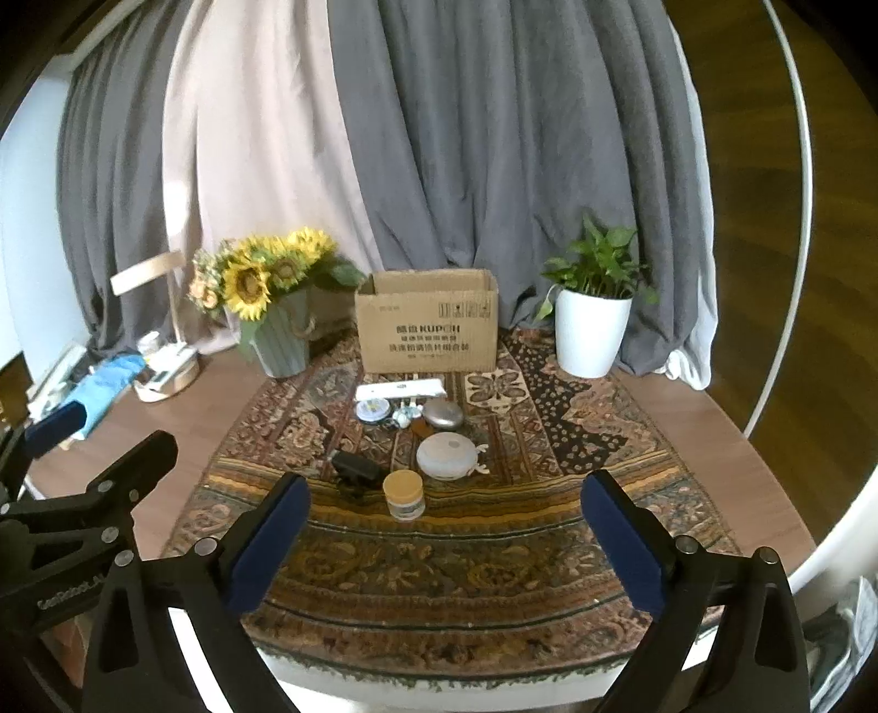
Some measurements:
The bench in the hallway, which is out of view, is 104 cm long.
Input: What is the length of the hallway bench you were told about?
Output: The hallway bench is 104 cm long.
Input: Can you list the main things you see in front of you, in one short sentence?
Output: I see a cardboard box, sunflowers in a vase, a green potted plant, a lamp, a patterned cloth, curtains, a jar and several small round items.
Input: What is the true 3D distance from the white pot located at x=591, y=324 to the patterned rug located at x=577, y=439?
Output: 199 mm.
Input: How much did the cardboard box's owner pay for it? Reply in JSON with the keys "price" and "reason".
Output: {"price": null, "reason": "A photo can't show what was paid for the box."}
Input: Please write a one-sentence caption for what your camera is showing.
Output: A cardboard box and small items sit on a patterned cloth between sunflowers and a potted plant, with curtains behind.
